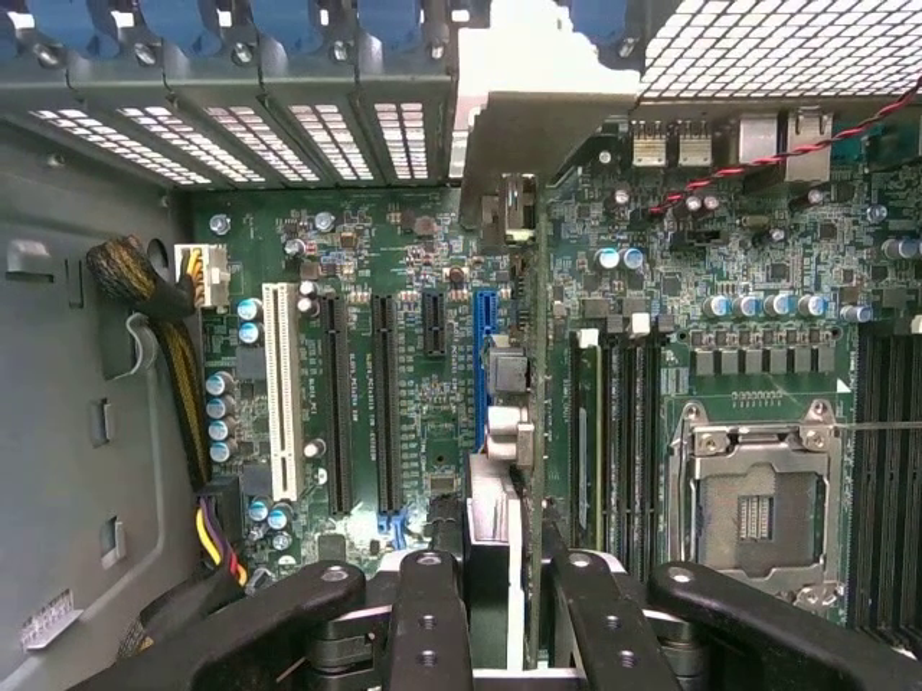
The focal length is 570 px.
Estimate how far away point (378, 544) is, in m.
0.237
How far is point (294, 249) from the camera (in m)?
0.218
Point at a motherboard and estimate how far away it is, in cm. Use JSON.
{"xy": [366, 349], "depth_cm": 23.2}
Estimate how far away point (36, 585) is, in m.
0.145
